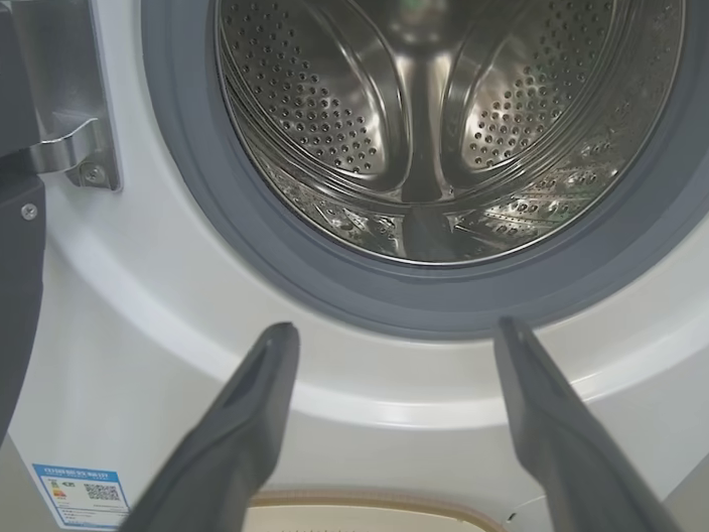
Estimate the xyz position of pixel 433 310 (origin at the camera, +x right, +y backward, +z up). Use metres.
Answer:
(0.054, -0.331, -0.031)

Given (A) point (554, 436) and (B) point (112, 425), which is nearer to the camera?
(A) point (554, 436)

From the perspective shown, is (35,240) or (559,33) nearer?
(35,240)

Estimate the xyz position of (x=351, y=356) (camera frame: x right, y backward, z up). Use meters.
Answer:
(-0.001, -0.353, -0.064)

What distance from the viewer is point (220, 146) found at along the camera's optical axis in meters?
0.27

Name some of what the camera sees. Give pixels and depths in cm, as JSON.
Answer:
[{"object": "blue label", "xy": [81, 496], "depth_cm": 42.7}]

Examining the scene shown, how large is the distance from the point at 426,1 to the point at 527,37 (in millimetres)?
117

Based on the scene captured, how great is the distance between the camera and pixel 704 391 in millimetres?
355

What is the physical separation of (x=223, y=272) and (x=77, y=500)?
0.873ft

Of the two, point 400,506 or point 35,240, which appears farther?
point 400,506

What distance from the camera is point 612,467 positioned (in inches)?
2.67

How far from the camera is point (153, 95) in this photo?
0.25 metres

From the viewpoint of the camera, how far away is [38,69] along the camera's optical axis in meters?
0.22

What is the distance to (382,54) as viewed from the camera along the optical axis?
527 millimetres

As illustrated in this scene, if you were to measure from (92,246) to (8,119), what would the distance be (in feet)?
0.34

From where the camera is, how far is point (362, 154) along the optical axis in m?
0.60

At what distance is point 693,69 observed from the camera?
252 mm

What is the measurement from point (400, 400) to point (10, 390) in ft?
0.78
